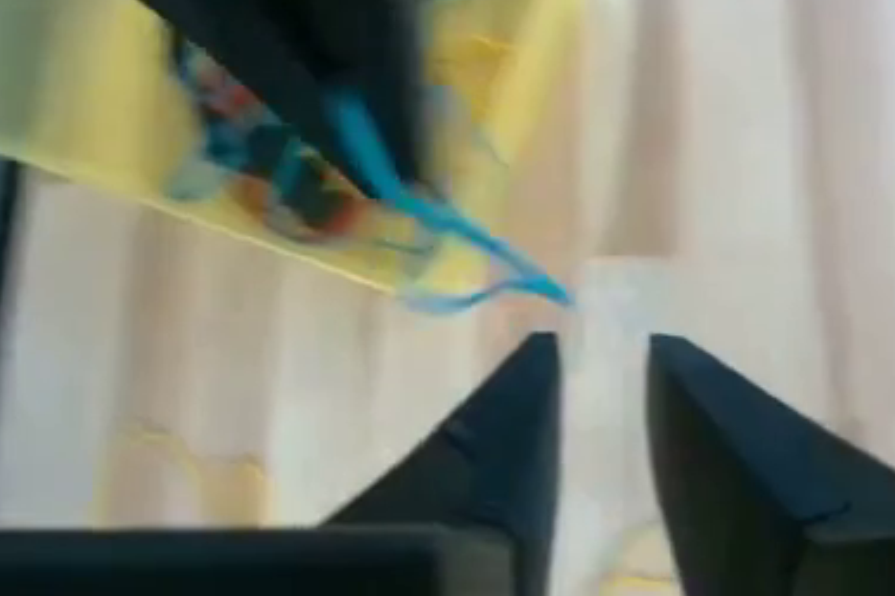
Please report the left/right offset of the yellow translucent bin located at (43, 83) from the gripper. Report lengths in mm. 262 mm to the left
If the end effector travels 600 mm straight along where it's pointed, does it stop short of the yellow translucent bin? Answer yes or no. no
